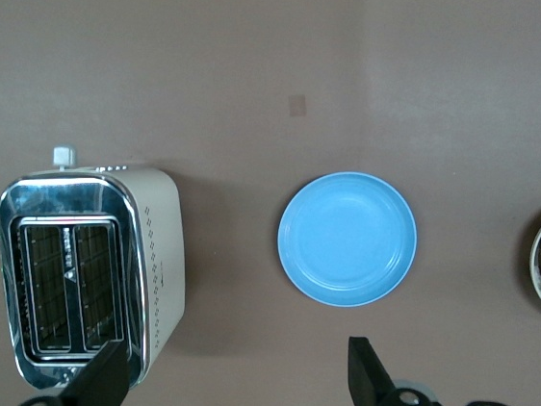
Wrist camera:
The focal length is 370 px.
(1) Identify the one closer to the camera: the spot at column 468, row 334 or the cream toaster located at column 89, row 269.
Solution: cream toaster located at column 89, row 269
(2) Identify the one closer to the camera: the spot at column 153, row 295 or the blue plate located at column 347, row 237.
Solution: spot at column 153, row 295
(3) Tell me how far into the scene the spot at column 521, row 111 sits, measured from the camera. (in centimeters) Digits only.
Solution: 53.4
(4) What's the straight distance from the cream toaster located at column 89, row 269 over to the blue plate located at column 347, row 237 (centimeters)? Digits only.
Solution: 34.8
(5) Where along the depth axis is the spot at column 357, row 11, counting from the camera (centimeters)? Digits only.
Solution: 52.2
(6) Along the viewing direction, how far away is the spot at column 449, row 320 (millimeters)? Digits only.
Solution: 574
